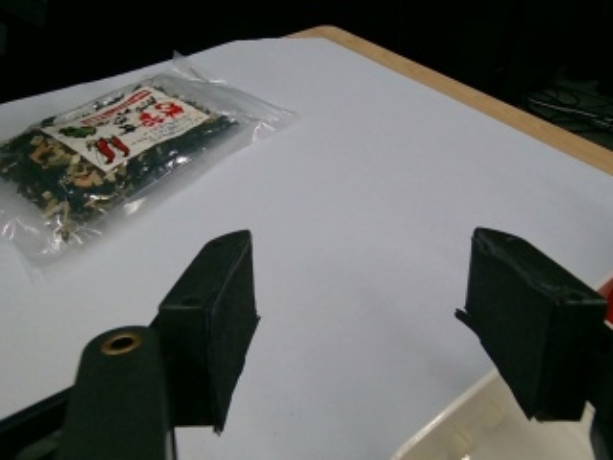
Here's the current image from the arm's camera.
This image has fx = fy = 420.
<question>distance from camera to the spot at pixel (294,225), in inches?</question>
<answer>13.2 in</answer>
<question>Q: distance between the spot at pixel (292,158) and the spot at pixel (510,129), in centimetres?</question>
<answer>23.1 cm</answer>
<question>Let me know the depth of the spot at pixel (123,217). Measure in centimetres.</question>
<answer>34.2 cm</answer>
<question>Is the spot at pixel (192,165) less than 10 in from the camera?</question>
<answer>No</answer>
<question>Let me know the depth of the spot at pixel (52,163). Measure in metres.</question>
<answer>0.362 m</answer>
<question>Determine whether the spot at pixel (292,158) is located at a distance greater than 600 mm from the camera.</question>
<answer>No</answer>
